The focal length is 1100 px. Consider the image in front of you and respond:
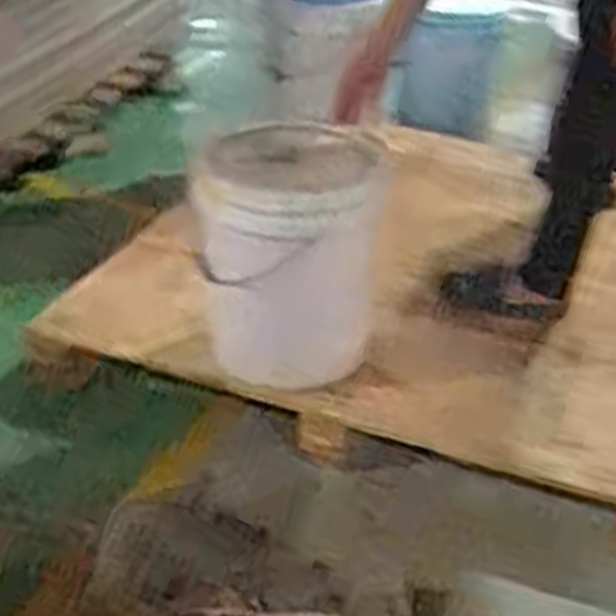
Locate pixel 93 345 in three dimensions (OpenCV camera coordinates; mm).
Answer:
(-383, 67, 1999)

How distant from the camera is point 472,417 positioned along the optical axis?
6.015 feet

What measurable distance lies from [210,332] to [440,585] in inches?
23.79

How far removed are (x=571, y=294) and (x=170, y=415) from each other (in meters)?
0.812

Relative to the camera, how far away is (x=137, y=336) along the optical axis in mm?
1984

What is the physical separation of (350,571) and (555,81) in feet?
4.858

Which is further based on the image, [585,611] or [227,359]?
[227,359]

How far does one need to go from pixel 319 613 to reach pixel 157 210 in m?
1.425

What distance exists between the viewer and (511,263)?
226.7 centimetres

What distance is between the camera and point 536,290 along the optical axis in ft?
7.050

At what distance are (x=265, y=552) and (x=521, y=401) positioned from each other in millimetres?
504

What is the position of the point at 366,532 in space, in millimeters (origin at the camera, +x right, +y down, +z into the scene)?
(93, 358, 1745)

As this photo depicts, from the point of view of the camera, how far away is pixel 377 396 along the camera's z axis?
1883mm

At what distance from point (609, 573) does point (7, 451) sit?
40.07 inches

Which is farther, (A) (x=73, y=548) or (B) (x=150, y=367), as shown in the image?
(B) (x=150, y=367)

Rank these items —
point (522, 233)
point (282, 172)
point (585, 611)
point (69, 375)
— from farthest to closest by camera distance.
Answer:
point (522, 233) > point (69, 375) > point (282, 172) > point (585, 611)

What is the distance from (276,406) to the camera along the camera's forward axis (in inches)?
74.43

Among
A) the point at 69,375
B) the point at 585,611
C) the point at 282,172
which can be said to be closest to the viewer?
the point at 585,611

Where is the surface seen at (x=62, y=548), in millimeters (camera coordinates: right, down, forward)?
(-388, 381, 1772)

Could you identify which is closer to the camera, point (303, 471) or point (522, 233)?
point (303, 471)

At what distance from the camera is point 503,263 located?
2260mm

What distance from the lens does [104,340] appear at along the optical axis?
6.573 ft

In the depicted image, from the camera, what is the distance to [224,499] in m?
1.835
